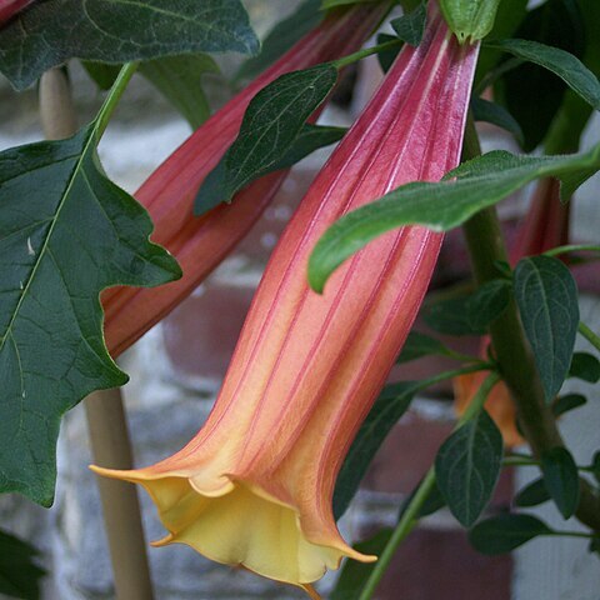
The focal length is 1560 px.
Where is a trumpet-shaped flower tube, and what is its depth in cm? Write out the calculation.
Position in the image: (320, 339)
Edges: (225, 559), (445, 29)
Span in the image = √((445 − 225)² + (559 − 29)²) = 574 px
True span ≈ 14.6 cm
Depth = focal length × true span ÷ span in the image = 1560 × 14.6 ÷ 574 = 39.7 cm
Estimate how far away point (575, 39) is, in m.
0.552
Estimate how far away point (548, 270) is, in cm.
48.3
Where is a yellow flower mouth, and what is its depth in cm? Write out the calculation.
Position in the image: (239, 526)
Edges: (91, 466), (369, 561)
Span in the image = √((369 − 91)² + (561 − 466)²) = 294 px
True span ≈ 7.6 cm
Depth = focal length × true span ÷ span in the image = 1560 × 7.6 ÷ 294 = 40.3 cm
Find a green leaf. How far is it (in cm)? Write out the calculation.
Position in the image: (266, 133)
Edges: (196, 214), (326, 64)
Span in the image = √((326 − 196)² + (214 − 64)²) = 198 px
True span ≈ 5.5 cm
Depth = focal length × true span ÷ span in the image = 1560 × 5.5 ÷ 198 = 43.3 cm
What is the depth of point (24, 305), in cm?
41.5
